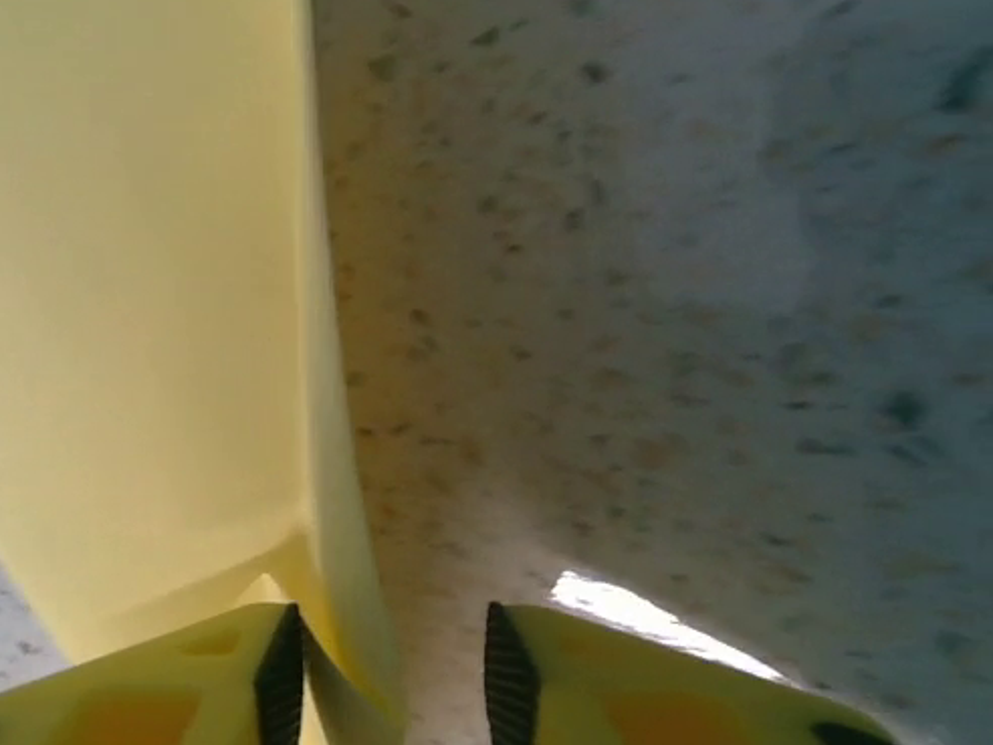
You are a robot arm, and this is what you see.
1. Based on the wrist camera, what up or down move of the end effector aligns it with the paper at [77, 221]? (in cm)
up 3.2 cm
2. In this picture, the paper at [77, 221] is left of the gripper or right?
left
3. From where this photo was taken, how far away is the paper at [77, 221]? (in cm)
13.7 cm
